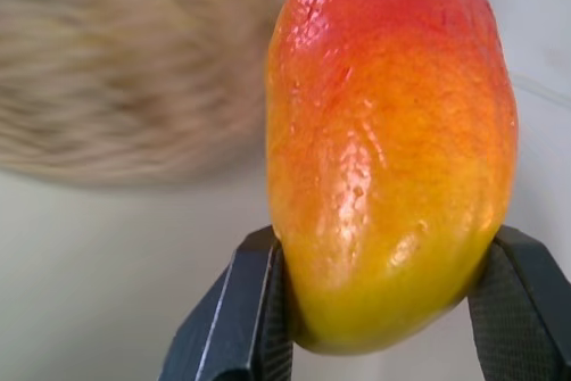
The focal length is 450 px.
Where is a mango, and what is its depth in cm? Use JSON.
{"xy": [392, 126], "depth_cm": 6.9}
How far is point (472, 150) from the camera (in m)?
0.07
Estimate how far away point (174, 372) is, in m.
0.06
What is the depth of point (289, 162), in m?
0.08
